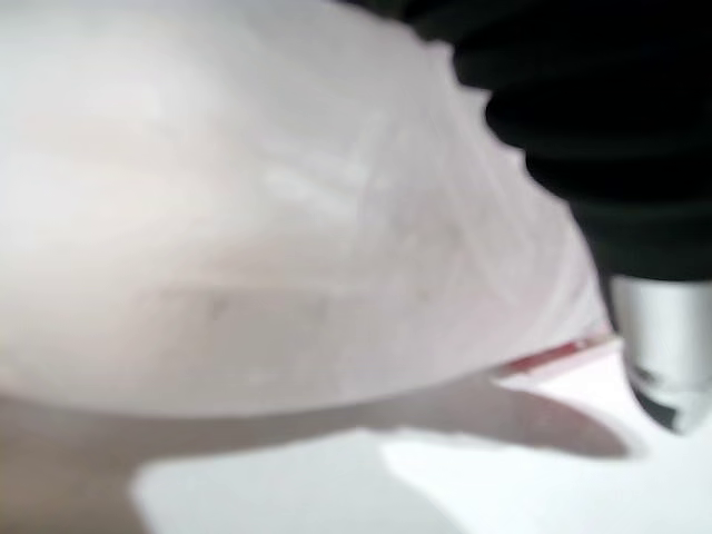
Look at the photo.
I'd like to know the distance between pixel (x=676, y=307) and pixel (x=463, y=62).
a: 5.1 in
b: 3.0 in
a

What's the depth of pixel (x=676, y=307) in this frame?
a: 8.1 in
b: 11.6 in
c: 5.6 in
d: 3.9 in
c

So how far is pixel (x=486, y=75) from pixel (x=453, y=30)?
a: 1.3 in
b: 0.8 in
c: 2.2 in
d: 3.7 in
b

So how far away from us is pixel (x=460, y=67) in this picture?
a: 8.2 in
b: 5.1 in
b

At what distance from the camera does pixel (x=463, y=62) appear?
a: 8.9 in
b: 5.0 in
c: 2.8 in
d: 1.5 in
b

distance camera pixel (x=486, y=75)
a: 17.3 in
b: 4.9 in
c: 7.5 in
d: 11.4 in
b

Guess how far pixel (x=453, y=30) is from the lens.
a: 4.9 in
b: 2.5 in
a

